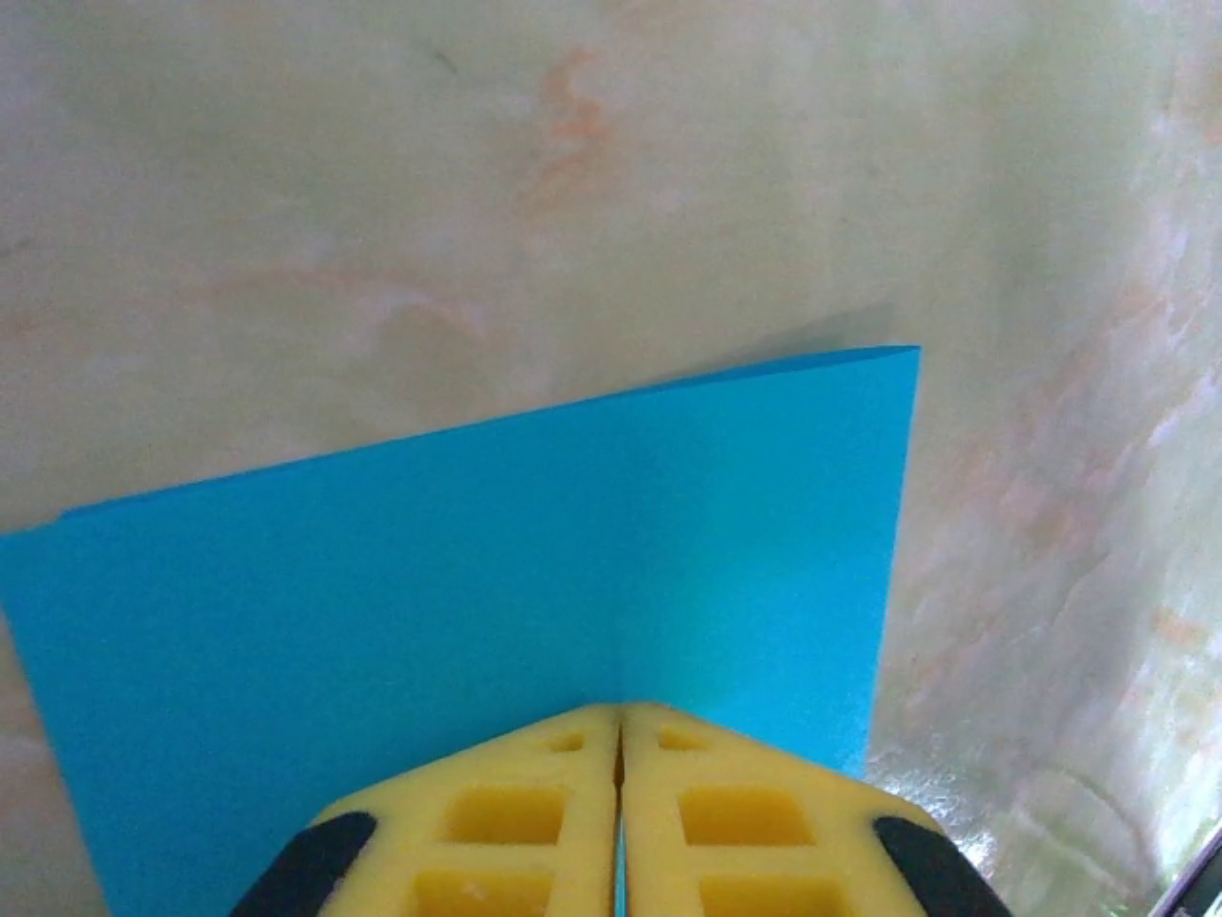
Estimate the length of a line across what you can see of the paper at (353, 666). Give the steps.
Physical span ≈ 10.4 cm
Opposite edges: (51, 732), (891, 551)
Span in the image = sqrt((891 - 51)^2 + (732 - 551)^2) = 859 px
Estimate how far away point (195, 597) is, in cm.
6.1
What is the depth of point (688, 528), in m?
0.089
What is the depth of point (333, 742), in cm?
7.2
